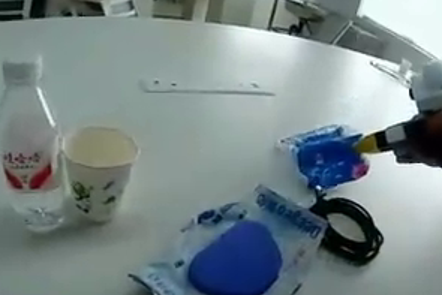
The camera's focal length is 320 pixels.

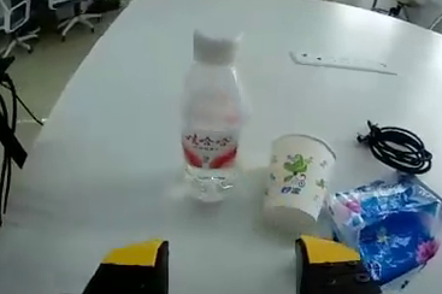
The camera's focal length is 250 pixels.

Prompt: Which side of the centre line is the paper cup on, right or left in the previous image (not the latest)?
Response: left

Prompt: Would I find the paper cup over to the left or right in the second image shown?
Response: right

